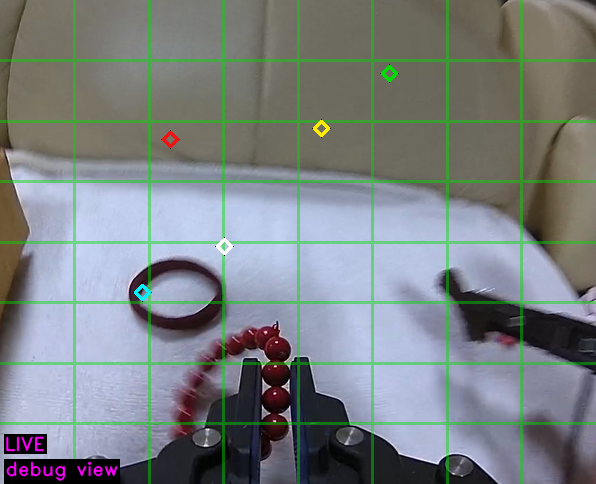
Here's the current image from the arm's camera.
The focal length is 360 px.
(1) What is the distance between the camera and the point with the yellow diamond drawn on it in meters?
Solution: 0.313 meters.
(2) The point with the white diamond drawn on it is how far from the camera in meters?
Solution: 0.232 meters.
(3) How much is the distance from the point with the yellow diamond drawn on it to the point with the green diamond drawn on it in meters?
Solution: 0.099 meters.
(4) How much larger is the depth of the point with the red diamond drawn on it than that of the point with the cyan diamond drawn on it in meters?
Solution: 0.093 meters.
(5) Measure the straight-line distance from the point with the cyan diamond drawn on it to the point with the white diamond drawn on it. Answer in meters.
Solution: 0.065 meters.
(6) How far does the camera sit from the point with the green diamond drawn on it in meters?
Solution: 0.324 meters.
